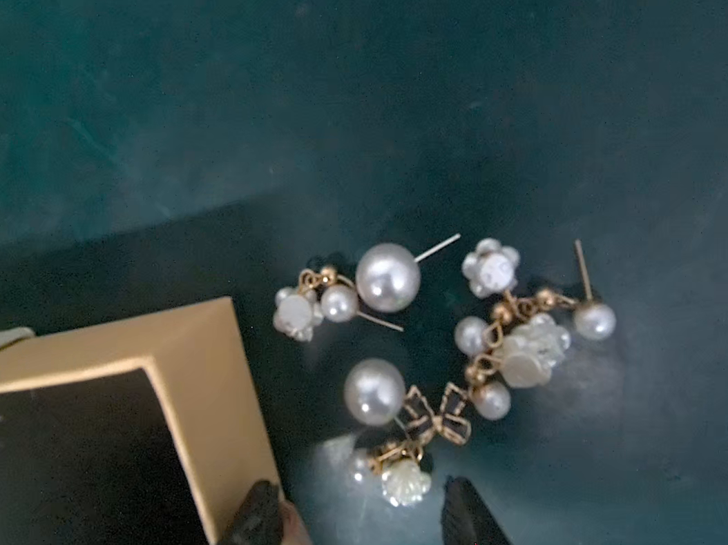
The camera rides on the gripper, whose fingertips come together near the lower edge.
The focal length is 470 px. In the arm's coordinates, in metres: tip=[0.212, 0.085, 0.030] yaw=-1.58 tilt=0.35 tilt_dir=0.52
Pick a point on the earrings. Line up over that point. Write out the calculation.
Earrings: pixel (474, 337)
Going straight down, the gripper lands at: (359, 453)
Offset right in the picture ≈ 0.027 m
Offset up in the picture ≈ 0.030 m
Picture right, in the arm's axes = (cos(yaw), sin(yaw)) = (cos(-1.58), sin(-1.58)) = (-0.009, -1.000)
Picture up, in the arm's axes = (-sin(yaw), cos(yaw)) = (1.000, -0.009)
Move = offset right × picture right + offset up × picture up = 0.027 × (-0.009, -1.000) + 0.030 × (1.000, -0.009) = (0.030, -0.027) m
Goal = tip + move = (0.212, 0.085) + (0.030, -0.027) = (0.242, 0.058) m
Length of the move = √(0.030² + (-0.027)²) = 0.040 m
Lined up before moving (within 0.02 m)? 0.040 ≥ 0.02, so no
